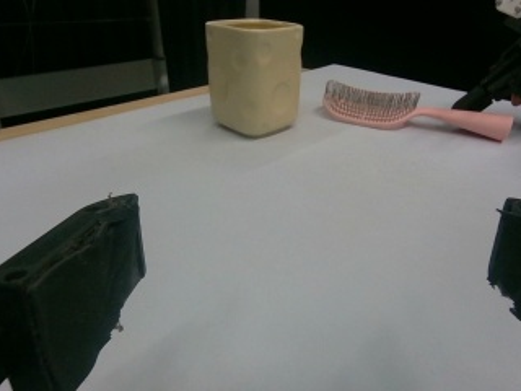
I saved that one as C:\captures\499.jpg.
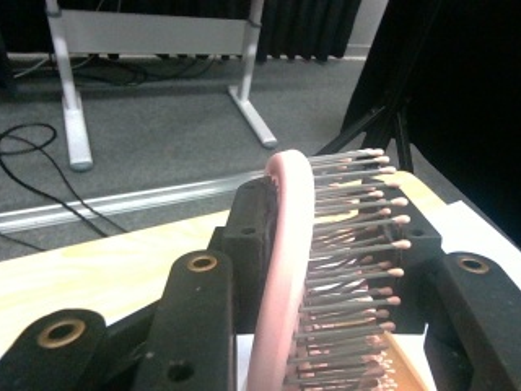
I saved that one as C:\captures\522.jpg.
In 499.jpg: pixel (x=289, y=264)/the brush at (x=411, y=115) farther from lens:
the brush at (x=411, y=115)
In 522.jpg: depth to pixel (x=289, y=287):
0.068 metres
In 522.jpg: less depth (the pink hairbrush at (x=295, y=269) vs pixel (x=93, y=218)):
the pink hairbrush at (x=295, y=269)
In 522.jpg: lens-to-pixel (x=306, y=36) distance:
2.204 metres
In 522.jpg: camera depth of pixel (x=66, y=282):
0.319 metres
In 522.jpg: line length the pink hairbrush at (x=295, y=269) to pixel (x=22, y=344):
0.046 metres
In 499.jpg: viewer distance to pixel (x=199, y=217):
0.265 metres
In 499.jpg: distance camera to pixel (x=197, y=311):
0.192 metres
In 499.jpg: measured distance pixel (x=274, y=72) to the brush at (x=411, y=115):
0.184 metres
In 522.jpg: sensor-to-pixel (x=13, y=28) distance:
1.544 metres
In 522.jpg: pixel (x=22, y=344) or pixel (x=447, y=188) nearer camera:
pixel (x=22, y=344)
